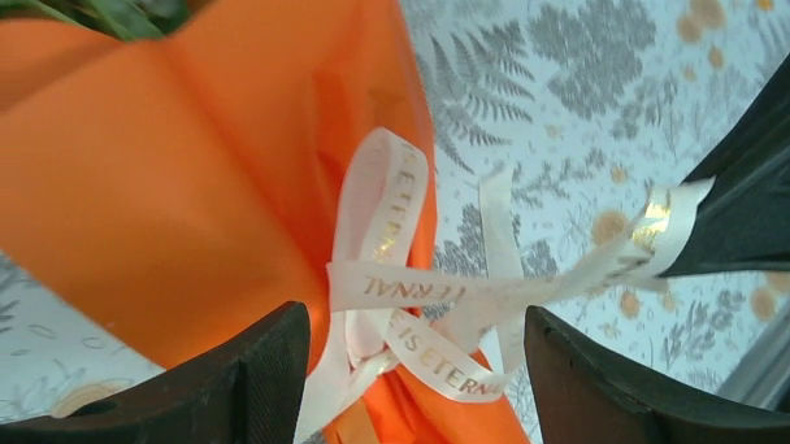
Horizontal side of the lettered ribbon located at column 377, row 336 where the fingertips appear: right
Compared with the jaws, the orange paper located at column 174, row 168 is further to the left in the image.
